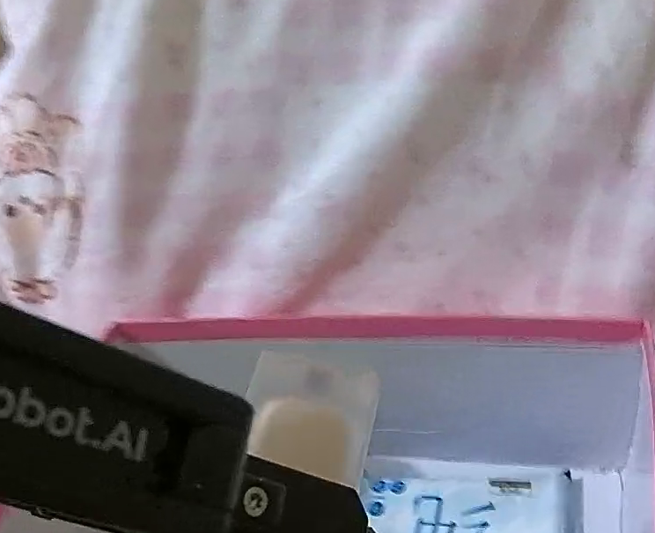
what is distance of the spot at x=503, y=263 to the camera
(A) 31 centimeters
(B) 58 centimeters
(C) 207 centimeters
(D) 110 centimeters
(A)
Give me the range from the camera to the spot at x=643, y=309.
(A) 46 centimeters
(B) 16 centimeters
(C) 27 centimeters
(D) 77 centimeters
(C)
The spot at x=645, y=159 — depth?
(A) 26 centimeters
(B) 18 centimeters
(A)
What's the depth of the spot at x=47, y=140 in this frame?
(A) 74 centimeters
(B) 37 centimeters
(B)
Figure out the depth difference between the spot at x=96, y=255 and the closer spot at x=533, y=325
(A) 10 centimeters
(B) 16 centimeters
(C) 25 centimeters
(A)
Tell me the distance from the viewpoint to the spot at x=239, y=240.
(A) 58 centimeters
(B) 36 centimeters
(B)
